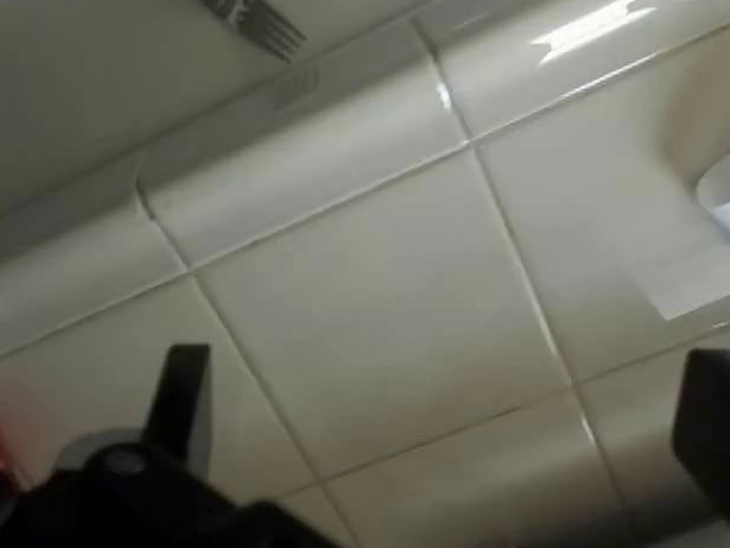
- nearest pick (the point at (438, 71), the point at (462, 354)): The point at (438, 71).
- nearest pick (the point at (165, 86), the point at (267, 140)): The point at (267, 140).
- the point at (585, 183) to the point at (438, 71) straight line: 9.3 cm.
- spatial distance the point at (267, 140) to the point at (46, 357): 17.0 cm.
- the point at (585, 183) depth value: 43.2 cm.
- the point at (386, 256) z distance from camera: 44.3 cm.
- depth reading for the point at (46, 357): 45.3 cm.
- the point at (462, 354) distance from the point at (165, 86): 22.2 cm.
